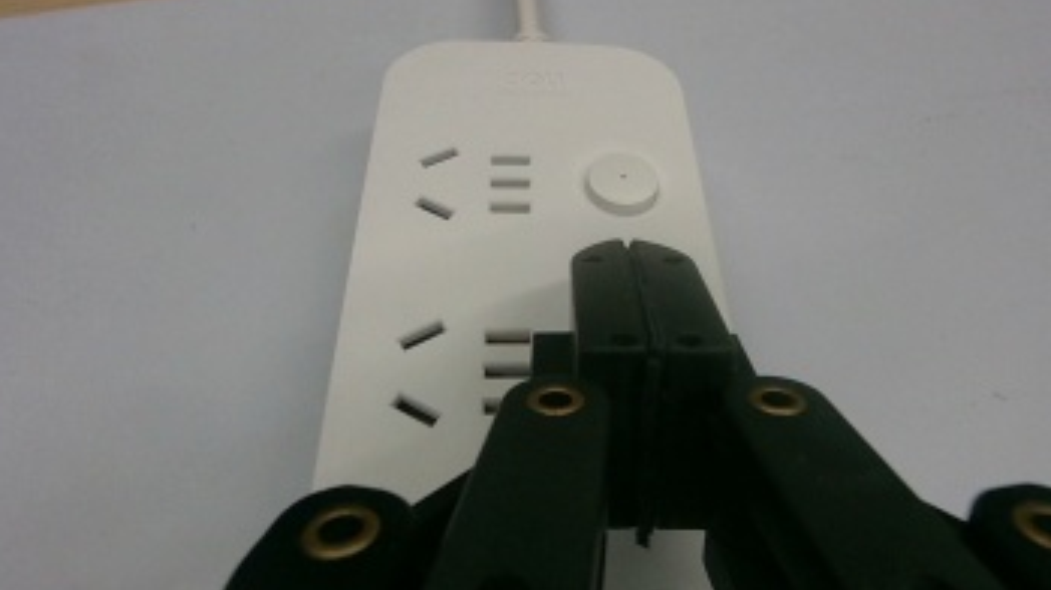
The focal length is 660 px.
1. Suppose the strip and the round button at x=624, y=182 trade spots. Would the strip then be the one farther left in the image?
no
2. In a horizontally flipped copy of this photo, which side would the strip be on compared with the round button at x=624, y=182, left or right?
right
